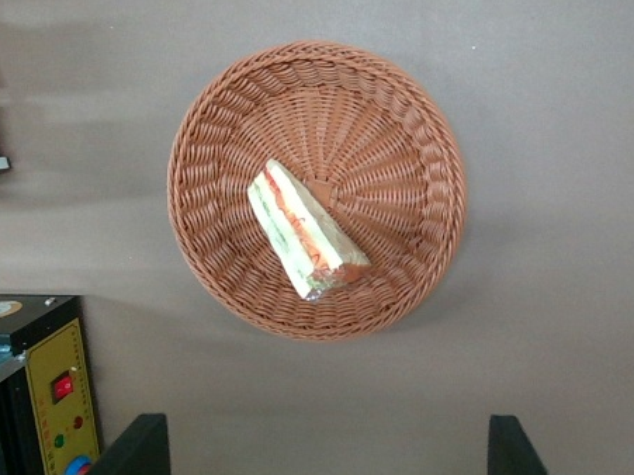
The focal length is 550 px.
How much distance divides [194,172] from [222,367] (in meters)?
0.23

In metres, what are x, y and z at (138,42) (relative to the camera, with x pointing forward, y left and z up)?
(0.579, 0.180, 0.198)

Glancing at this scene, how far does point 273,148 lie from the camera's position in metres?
0.57

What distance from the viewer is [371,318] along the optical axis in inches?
21.94

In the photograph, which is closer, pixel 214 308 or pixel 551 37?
pixel 551 37

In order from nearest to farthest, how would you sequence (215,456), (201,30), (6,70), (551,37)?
(551,37) < (201,30) < (6,70) < (215,456)

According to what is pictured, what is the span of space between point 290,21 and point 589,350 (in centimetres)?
47.5

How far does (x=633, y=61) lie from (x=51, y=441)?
0.71m

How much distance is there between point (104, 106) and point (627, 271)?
58.3 cm

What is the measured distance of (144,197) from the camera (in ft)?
2.02

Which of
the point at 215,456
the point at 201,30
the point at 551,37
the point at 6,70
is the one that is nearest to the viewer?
the point at 551,37

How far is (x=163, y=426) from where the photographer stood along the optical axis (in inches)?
6.04

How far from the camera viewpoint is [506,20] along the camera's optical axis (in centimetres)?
51.7

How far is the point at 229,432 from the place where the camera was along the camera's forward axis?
0.67 meters

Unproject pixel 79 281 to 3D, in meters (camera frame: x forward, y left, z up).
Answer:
(0.652, 0.270, -0.051)

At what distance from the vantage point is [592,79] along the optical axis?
1.693 ft

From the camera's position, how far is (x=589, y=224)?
0.55 metres

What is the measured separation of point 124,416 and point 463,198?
484 millimetres

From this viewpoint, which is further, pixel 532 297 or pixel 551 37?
pixel 532 297

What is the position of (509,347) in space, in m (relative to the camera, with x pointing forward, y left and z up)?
(0.591, -0.216, -0.124)

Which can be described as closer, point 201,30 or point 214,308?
point 201,30

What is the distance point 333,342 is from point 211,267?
16.1 centimetres

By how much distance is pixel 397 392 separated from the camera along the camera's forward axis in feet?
2.05
